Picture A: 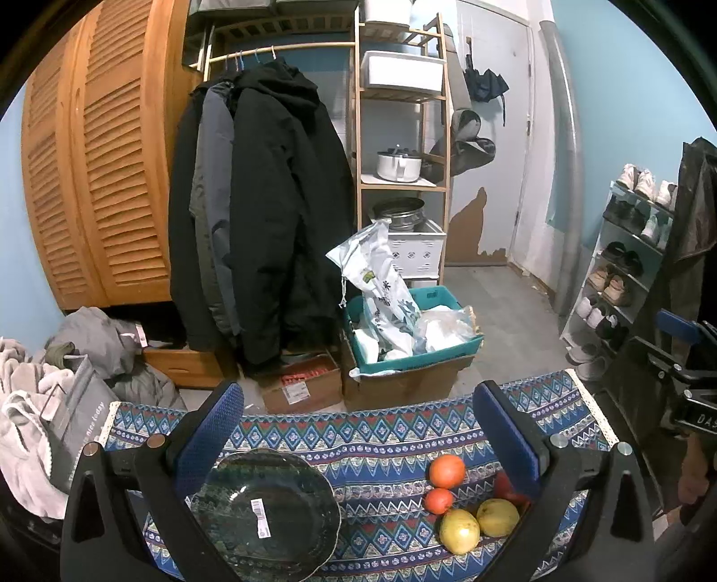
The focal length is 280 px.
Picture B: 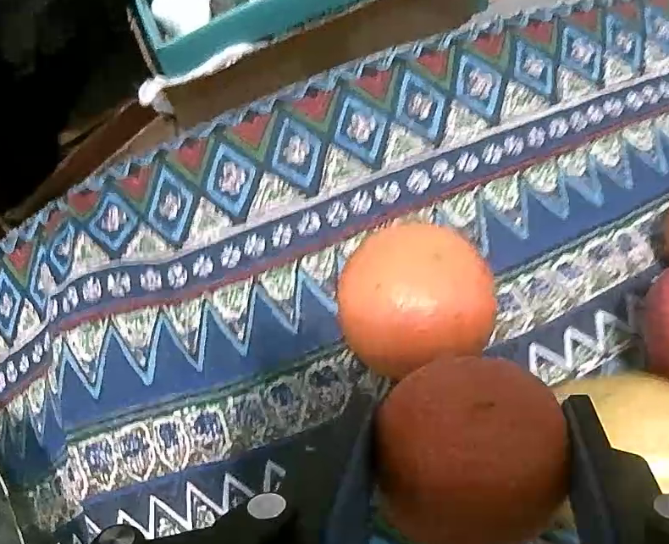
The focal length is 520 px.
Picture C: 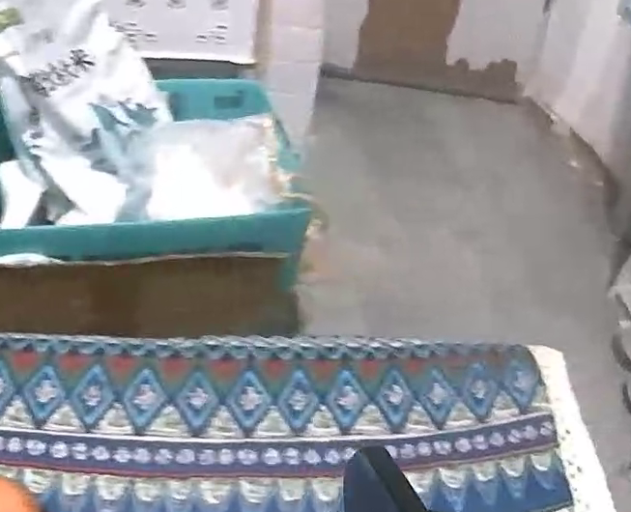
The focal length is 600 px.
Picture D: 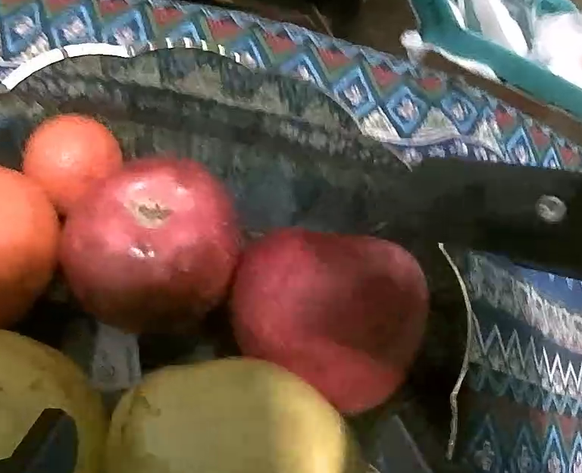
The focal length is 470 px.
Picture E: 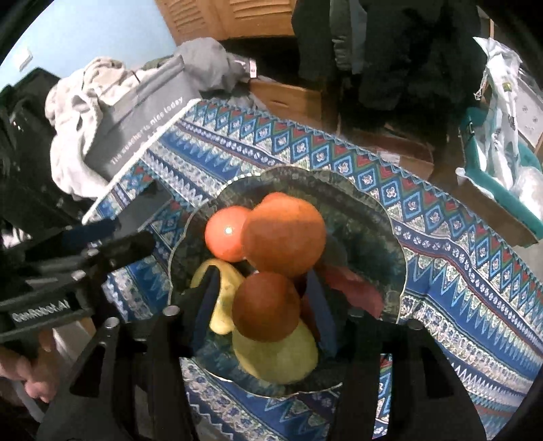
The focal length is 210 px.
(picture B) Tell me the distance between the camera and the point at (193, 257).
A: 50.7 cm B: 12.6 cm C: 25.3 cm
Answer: C: 25.3 cm
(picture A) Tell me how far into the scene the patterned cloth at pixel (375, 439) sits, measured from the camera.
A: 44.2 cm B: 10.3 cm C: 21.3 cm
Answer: A: 44.2 cm
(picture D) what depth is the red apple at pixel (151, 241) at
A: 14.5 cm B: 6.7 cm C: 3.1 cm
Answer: A: 14.5 cm
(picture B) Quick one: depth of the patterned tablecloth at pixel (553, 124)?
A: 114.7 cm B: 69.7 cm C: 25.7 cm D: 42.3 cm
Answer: C: 25.7 cm
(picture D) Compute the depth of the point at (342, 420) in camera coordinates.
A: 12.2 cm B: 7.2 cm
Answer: A: 12.2 cm
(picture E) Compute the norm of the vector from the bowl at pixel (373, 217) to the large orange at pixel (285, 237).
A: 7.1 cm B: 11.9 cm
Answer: B: 11.9 cm
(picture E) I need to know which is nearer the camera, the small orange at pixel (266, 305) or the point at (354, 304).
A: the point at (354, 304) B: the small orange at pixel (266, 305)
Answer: B: the small orange at pixel (266, 305)
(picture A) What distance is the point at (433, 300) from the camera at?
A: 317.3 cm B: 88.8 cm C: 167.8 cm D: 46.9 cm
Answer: B: 88.8 cm
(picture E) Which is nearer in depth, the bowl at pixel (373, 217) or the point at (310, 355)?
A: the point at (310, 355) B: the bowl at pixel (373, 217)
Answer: A: the point at (310, 355)
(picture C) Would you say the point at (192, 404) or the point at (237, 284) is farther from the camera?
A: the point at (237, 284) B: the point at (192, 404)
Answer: A: the point at (237, 284)
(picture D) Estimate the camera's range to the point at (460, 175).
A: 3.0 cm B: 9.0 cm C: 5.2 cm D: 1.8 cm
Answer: B: 9.0 cm
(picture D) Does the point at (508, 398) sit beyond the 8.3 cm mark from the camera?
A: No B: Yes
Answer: B: Yes
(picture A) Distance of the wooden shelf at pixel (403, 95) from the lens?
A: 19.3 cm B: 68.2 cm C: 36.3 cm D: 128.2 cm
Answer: B: 68.2 cm
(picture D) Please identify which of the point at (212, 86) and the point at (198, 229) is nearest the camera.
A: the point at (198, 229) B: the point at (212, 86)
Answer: A: the point at (198, 229)
